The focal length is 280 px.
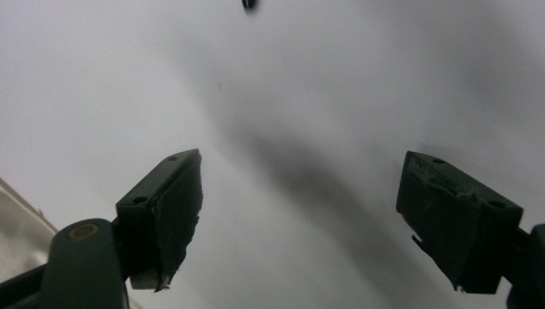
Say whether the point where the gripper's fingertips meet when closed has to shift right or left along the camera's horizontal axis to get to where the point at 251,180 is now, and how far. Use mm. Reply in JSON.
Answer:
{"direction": "left", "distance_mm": 18}

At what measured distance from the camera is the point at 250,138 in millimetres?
125

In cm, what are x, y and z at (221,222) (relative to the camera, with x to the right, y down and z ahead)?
(-2.5, 3.3, 13.8)

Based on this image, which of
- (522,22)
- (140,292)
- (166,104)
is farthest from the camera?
(140,292)

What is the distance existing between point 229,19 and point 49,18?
88mm

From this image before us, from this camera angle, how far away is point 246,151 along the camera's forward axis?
127 millimetres

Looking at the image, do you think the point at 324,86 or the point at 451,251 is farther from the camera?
the point at 324,86

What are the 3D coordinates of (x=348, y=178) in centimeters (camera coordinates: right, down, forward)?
(3.3, 1.0, 12.0)

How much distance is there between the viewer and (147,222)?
0.065m

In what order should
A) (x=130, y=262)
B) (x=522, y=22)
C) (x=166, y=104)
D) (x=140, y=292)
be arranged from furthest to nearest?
(x=140, y=292), (x=166, y=104), (x=522, y=22), (x=130, y=262)

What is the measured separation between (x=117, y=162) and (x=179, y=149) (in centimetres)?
3.6

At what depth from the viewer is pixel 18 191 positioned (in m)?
0.159

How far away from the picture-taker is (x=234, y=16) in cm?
11.4

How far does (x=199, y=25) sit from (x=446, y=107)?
10.4 centimetres

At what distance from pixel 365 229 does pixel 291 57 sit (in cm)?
8.1

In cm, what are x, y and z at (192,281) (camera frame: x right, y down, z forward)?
(-4.3, 6.9, 15.0)

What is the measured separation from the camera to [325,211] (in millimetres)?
126

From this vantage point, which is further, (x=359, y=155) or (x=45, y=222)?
(x=45, y=222)

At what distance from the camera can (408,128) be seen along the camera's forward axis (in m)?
0.111

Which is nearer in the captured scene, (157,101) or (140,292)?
(157,101)

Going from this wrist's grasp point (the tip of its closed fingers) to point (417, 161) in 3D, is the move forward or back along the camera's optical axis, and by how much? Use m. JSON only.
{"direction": "back", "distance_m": 0.026}

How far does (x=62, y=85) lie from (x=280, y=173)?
11.6cm

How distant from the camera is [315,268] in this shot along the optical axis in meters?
0.134

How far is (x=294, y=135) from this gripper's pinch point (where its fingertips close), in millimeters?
17

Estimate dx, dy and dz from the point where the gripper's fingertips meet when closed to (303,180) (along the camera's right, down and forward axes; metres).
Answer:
(0.005, 0.005, 0.012)

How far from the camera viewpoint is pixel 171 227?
7.4 cm

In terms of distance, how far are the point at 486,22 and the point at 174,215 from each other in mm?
122
